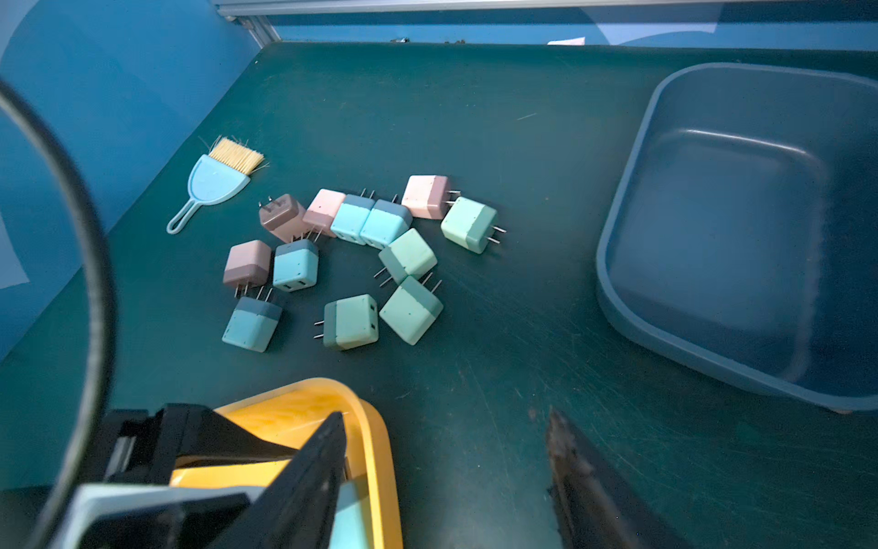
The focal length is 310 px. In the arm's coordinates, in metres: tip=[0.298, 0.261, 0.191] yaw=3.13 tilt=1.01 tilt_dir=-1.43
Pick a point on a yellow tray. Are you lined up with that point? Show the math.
Yellow tray: pixel (281, 414)
Going straight down, the gripper lands at: (490, 448)
Error right in the image ≈ -0.170 m
Error up in the image ≈ 0.021 m
Image right, in the arm's axes = (cos(yaw), sin(yaw)) = (cos(3.13), sin(3.13)) = (-1.000, 0.012)
Image up, in the arm's axes = (-sin(yaw), cos(yaw)) = (-0.012, -1.000)
Move = error right · image right + error up · image up = -0.170 · (-1.000, 0.012) + 0.021 · (-0.012, -1.000) = (0.170, -0.023) m
Goal = tip + move = (0.298, 0.261) + (0.170, -0.023) = (0.468, 0.238) m
Length of the move = √(0.170² + (-0.023)²) = 0.172 m
Lined up (within 0.02 m)? 0.172 ≥ 0.02, so no
